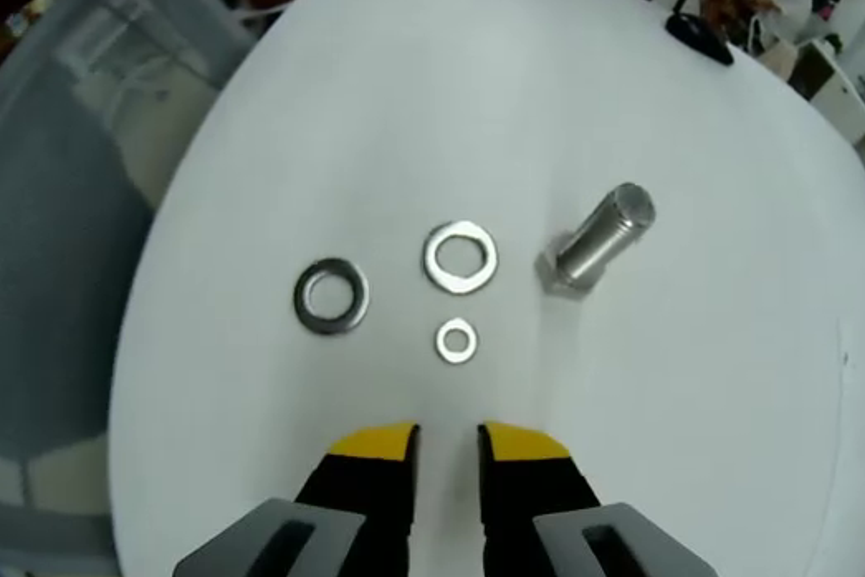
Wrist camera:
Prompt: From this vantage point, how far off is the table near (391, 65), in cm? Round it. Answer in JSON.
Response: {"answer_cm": 21}

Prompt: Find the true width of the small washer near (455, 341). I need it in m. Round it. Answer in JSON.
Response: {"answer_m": 0.02}

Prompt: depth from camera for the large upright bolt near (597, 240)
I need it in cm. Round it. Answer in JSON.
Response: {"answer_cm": 12}

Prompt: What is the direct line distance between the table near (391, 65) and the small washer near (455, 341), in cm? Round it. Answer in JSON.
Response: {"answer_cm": 19}

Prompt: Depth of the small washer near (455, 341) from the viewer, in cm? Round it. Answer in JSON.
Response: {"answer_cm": 15}

